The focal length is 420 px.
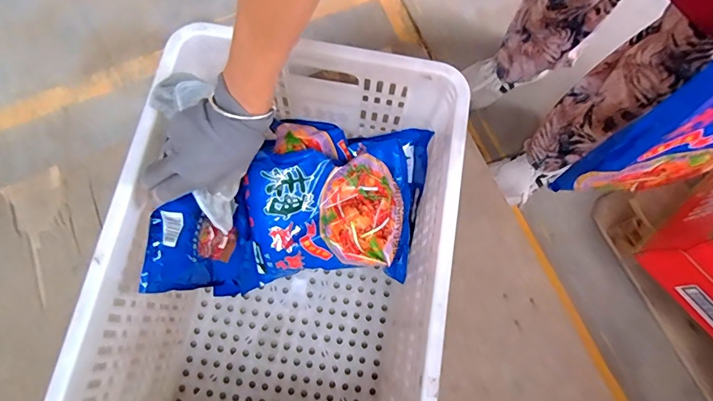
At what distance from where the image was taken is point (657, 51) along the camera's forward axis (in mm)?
553

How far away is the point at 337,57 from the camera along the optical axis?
0.50m

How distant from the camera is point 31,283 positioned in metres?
0.69

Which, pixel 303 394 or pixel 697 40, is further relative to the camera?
pixel 303 394

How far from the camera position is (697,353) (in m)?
0.82

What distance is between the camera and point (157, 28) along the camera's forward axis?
0.98m

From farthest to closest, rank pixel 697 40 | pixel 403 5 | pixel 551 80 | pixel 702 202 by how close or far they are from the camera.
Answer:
pixel 403 5 → pixel 551 80 → pixel 702 202 → pixel 697 40

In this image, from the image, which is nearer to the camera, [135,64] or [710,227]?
[710,227]

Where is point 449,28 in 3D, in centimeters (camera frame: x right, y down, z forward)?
(22.3, -41.2, 102.0)

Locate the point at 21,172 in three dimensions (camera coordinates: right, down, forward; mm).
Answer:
(-663, -56, 836)

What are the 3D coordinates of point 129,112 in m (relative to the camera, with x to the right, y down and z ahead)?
(-0.458, -0.177, 0.853)

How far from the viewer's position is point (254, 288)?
2.269 ft

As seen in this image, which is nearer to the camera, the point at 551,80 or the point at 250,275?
the point at 250,275

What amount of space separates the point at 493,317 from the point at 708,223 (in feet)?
1.12

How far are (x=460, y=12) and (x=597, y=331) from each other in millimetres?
767

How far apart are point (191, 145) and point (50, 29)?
900mm

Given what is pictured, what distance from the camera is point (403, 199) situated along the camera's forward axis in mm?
604

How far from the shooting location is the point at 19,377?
624mm

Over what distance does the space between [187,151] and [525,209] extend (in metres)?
0.73

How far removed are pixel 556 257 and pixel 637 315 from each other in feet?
0.67

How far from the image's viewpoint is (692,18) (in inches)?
18.59

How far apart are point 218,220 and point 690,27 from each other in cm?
60.0

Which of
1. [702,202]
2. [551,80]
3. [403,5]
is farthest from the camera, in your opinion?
[403,5]
